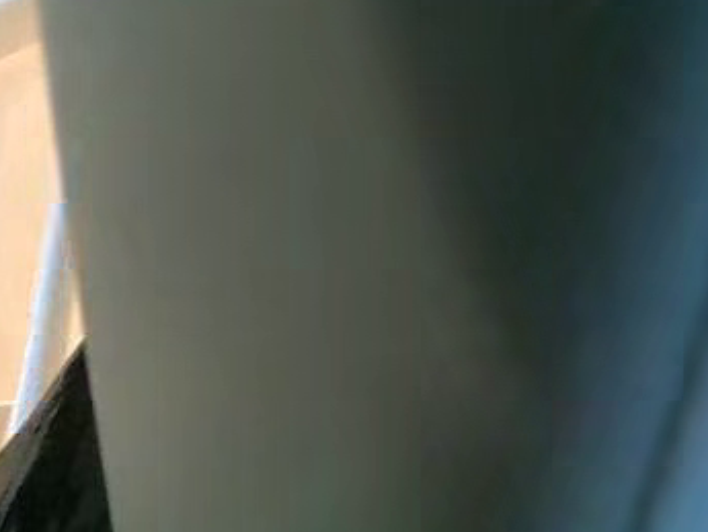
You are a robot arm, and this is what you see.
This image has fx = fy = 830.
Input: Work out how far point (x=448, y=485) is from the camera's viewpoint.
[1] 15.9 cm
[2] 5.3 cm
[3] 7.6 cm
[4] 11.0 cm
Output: 2
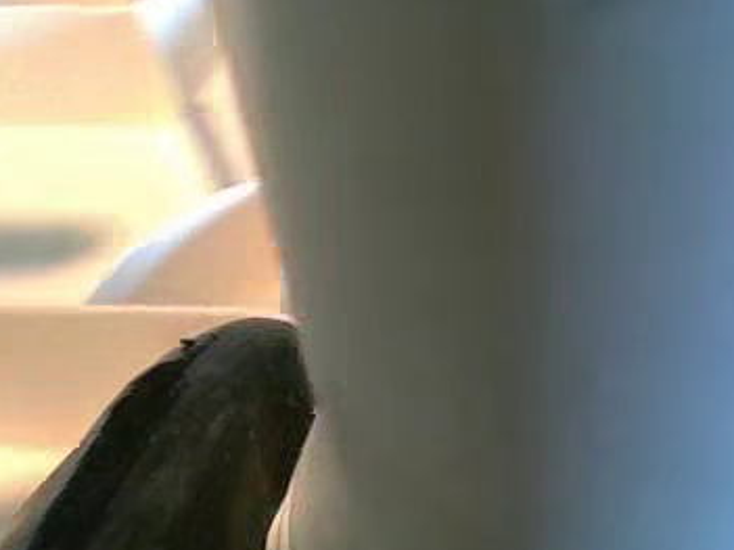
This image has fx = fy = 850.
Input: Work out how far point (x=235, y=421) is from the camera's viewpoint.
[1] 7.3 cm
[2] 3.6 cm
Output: 1
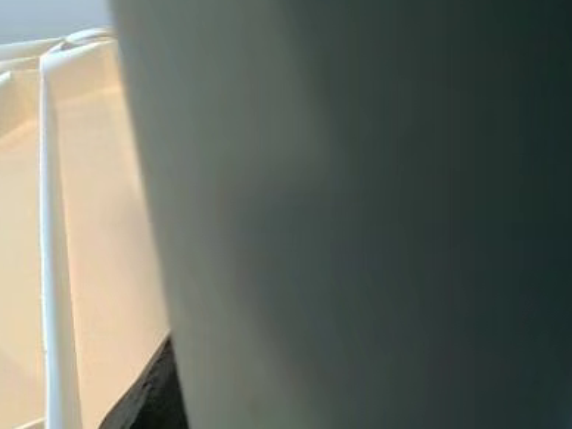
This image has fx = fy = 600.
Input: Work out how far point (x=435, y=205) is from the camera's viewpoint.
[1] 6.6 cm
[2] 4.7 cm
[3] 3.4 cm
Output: 2
